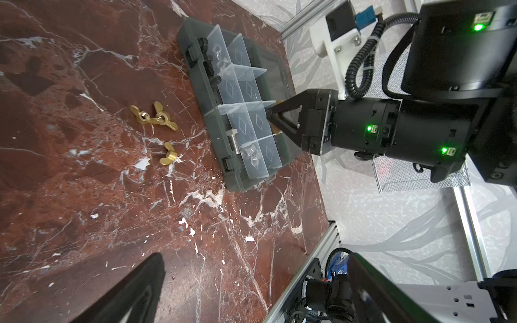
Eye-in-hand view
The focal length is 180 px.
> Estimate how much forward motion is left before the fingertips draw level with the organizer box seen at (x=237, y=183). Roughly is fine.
~8 inches
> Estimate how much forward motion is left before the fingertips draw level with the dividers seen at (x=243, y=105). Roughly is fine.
~12 inches
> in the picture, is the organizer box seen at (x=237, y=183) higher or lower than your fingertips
Higher
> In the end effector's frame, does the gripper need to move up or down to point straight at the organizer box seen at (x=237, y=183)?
Down
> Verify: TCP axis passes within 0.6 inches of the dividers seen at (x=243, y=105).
No
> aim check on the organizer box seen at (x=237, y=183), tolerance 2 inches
No
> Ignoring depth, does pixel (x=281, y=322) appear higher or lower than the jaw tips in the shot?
Lower
